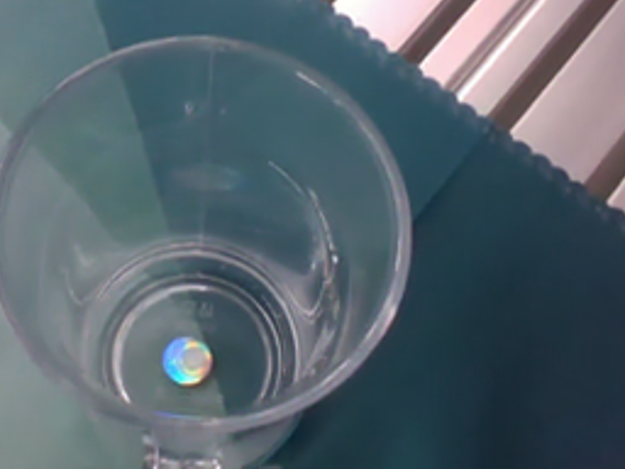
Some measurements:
range to the point at (301, 32) (cm): 39.9
nearest pick (the point at (494, 260), the point at (264, 323)): point at (264, 323)
closer to viewer the point at (267, 252) vs the point at (496, 416): point at (267, 252)
range to the point at (589, 228) (cm): 38.5
range to the point at (10, 394) (cm): 34.3
dist the point at (301, 32) to the point at (496, 416) (cm): 15.0
